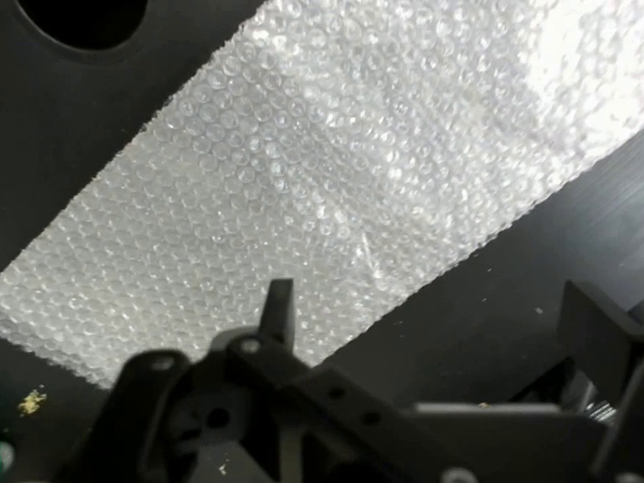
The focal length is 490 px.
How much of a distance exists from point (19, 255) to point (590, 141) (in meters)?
0.397

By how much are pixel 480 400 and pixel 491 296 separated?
11.2 cm

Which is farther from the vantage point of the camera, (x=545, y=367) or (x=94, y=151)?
(x=545, y=367)

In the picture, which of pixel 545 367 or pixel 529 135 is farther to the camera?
pixel 545 367

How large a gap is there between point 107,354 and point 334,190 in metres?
0.226

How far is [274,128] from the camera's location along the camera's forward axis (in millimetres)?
313

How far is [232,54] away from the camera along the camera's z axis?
0.289 m

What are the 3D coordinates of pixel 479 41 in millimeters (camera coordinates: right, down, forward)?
(93, -118, 288)

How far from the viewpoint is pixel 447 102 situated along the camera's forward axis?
11.90 inches

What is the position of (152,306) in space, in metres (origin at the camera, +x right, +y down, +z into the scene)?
(-0.126, 0.049, 0.370)

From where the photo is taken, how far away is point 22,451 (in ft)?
1.435

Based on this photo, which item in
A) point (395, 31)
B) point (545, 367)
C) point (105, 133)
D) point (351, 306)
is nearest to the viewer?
point (395, 31)

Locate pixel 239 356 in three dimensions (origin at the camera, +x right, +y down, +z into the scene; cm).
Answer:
(-1.9, 2.6, 11.1)

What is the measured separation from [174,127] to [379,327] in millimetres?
210

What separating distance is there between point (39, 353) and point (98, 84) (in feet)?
0.718

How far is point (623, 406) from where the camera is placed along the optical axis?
0.087 meters

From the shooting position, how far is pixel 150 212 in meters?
0.333

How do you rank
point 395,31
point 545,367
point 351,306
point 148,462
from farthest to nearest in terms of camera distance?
point 545,367
point 351,306
point 395,31
point 148,462

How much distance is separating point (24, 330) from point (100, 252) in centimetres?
9.6

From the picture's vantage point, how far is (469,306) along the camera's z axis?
1.254 feet

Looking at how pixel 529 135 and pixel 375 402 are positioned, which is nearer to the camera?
pixel 375 402

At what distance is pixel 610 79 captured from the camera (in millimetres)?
306

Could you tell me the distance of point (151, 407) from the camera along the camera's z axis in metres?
0.094
